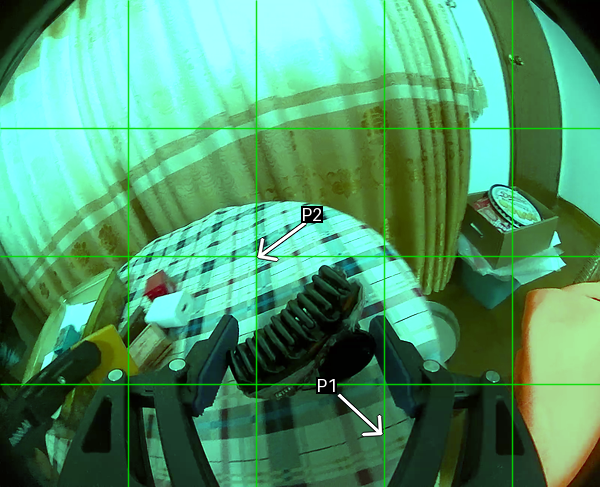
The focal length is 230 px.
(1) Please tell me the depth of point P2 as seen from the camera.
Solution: 10.8 in
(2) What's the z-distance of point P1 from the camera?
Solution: 3.6 in
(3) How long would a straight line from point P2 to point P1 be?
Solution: 8.9 in
